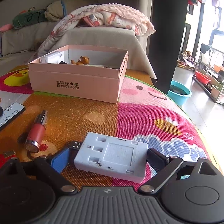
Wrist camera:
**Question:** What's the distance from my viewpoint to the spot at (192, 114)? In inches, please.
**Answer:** Roughly 48.3 inches.

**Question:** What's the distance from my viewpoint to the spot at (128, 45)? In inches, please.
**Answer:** Roughly 15.4 inches.

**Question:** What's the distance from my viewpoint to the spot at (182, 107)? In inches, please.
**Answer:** Roughly 51.6 inches.

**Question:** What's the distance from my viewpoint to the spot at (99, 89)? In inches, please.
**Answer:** Roughly 9.3 inches.

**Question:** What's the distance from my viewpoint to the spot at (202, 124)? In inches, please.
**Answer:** Roughly 44.1 inches.

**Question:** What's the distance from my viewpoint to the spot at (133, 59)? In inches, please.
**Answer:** Roughly 16.3 inches.

